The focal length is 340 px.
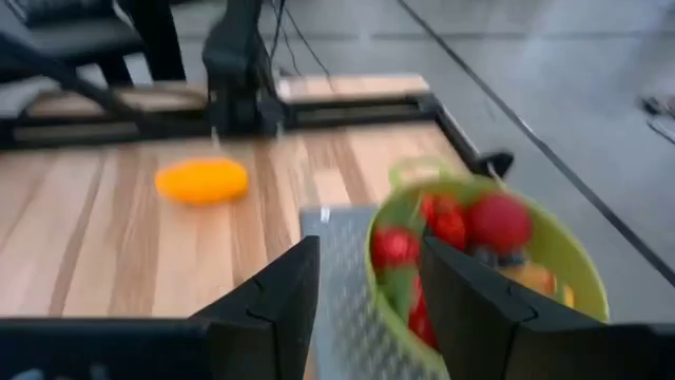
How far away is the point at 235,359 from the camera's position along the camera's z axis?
0.044 meters

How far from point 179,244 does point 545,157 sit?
215.7cm

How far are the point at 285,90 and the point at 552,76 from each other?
2865 millimetres

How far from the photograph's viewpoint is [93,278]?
397mm

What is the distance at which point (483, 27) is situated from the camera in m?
3.327

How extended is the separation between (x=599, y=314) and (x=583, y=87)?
318.5 cm

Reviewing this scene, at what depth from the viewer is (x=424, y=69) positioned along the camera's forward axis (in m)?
2.648

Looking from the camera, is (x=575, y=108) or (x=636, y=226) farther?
(x=575, y=108)

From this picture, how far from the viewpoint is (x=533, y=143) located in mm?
2123

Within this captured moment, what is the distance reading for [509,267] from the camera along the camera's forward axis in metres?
0.219

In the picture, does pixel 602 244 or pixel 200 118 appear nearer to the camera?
pixel 200 118

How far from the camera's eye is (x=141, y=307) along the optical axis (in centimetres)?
38.0

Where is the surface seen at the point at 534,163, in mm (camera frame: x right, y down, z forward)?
(1124, -169, 1985)

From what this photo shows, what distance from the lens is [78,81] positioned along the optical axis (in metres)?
0.469

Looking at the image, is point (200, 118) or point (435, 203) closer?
point (435, 203)

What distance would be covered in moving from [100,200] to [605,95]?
10.864 ft

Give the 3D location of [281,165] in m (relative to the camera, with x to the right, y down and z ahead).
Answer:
(-0.094, -0.043, 0.553)

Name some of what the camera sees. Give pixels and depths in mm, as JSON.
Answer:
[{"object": "colander", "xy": [562, 245], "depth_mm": 244}]
